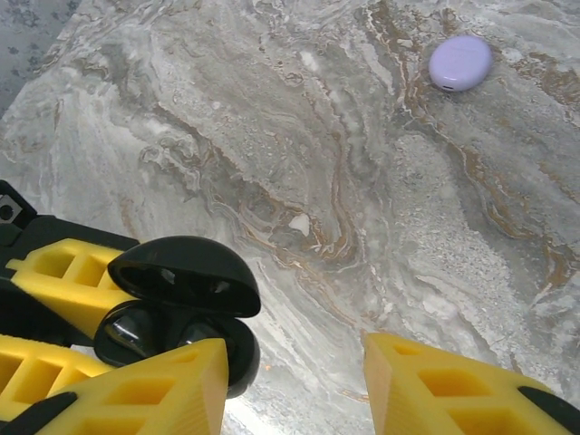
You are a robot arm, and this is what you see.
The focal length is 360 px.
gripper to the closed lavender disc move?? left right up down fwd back 144 mm to the right, 64 mm up and 256 mm forward
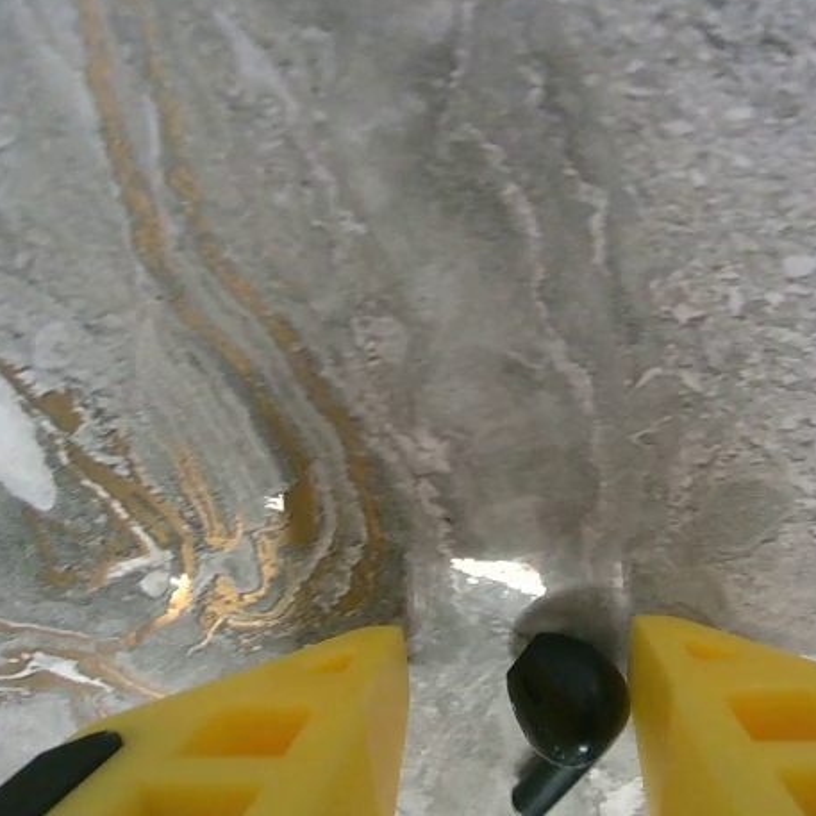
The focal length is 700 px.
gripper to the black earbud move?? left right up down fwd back 6 mm to the right, 3 mm down and 4 mm back
